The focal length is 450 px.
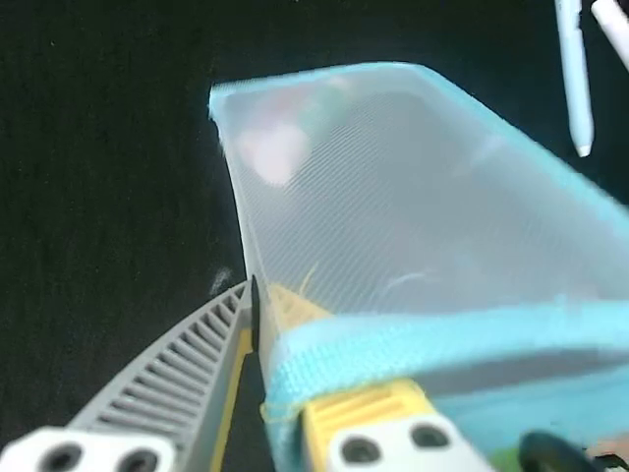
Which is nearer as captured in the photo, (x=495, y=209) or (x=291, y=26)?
(x=495, y=209)

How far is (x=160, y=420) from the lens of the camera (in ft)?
0.263

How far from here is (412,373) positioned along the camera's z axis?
0.087 meters

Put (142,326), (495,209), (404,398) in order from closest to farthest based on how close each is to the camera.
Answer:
(404,398), (495,209), (142,326)

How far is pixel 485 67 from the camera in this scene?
0.885 feet

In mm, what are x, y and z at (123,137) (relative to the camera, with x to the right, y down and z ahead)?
(-105, -54, 261)

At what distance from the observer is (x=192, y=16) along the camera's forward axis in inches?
10.43

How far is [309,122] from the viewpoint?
0.231 meters

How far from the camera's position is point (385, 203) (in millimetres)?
194

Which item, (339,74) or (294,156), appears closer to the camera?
(294,156)

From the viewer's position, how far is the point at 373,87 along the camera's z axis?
0.257m

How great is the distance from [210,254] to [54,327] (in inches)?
3.89

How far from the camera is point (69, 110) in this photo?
0.859ft

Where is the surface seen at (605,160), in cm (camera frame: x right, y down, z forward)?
(18.3, -4.2, 27.1)

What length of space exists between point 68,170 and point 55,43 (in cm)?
7.5

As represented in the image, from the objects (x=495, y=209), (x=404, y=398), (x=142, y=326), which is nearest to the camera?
(x=404, y=398)

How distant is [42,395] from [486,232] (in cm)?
25.5

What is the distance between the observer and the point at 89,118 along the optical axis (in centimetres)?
26.2

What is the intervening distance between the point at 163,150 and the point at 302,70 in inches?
3.72

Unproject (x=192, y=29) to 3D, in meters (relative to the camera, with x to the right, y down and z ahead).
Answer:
(-0.065, -0.118, 0.265)

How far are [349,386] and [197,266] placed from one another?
0.191m

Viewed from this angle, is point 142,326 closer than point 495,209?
No
